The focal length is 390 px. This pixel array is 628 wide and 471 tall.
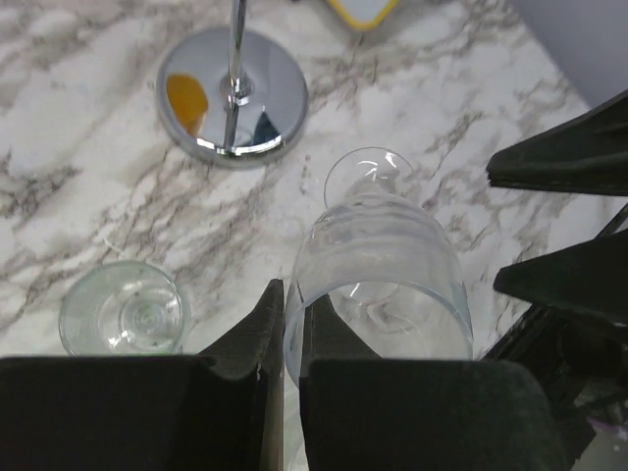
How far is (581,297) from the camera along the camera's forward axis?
17.9cm

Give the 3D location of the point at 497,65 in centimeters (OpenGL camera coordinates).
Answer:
(23.0, 22.3, -48.5)

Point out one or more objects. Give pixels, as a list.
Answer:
- glass [378,285]

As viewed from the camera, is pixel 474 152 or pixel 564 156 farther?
pixel 474 152

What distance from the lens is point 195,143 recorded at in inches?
13.83

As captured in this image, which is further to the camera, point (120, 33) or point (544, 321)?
point (544, 321)

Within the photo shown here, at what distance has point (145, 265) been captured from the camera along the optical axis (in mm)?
287

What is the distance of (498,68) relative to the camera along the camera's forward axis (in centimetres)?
48.5

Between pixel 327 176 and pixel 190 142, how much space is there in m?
0.136

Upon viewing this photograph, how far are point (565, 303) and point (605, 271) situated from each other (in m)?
0.026

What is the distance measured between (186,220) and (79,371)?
0.336 m

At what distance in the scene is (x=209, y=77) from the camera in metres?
0.364

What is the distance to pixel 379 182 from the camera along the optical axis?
0.409m

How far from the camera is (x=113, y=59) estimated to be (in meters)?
0.366

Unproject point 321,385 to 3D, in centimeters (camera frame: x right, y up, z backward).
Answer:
(0.0, -1.2, -3.3)

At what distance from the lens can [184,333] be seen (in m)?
0.333

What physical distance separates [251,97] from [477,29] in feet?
1.059
